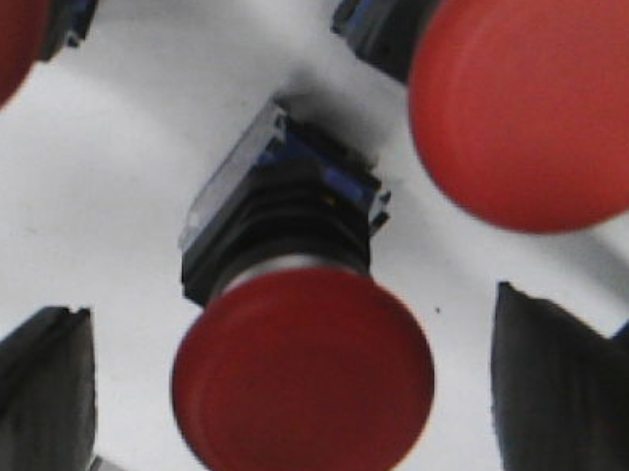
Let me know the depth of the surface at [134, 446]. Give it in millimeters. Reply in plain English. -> That's 210 millimetres.
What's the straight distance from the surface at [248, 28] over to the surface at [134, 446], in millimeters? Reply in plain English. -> That's roughly 113 millimetres.
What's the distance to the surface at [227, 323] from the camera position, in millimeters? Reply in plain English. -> I'd say 108 millimetres.
